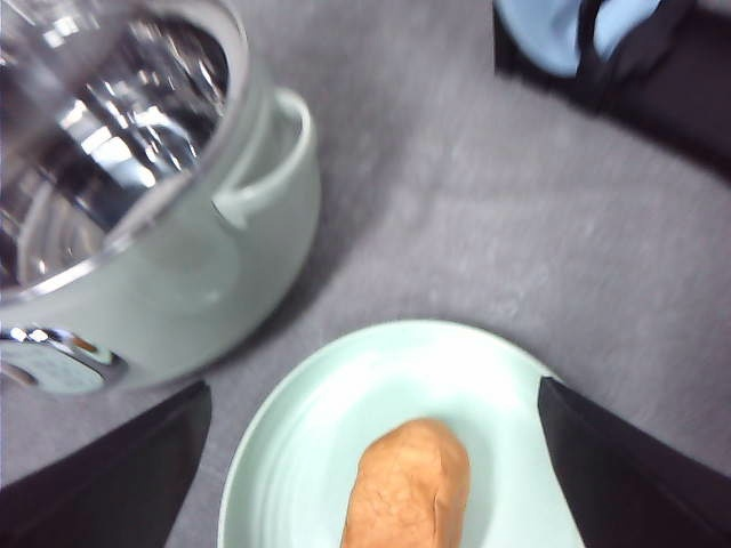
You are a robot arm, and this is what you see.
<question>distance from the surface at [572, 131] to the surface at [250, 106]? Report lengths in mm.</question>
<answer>roughly 232 millimetres</answer>
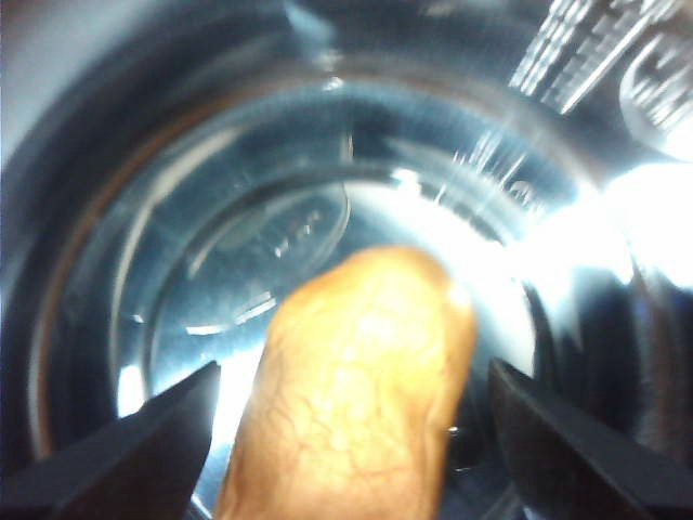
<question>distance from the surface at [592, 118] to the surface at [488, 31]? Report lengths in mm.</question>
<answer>roughly 34 millimetres</answer>
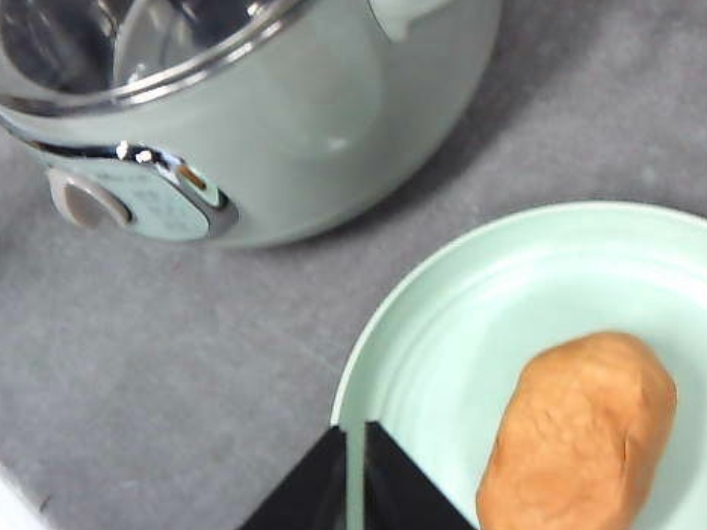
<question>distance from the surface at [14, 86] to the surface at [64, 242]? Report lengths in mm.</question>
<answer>roughly 153 millimetres</answer>
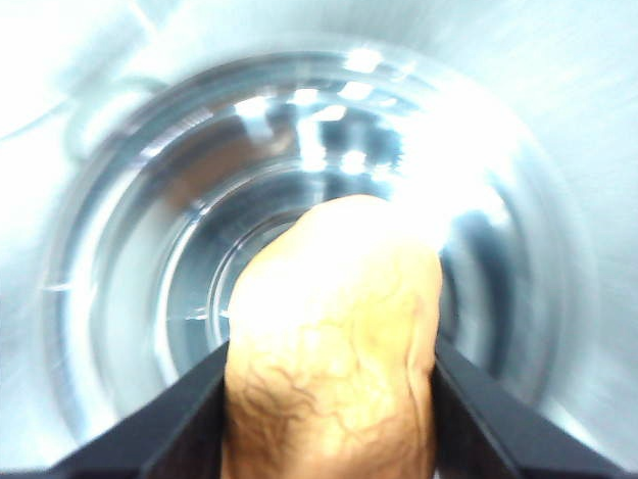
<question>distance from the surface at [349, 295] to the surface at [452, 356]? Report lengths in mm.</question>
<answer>roughly 31 millimetres</answer>
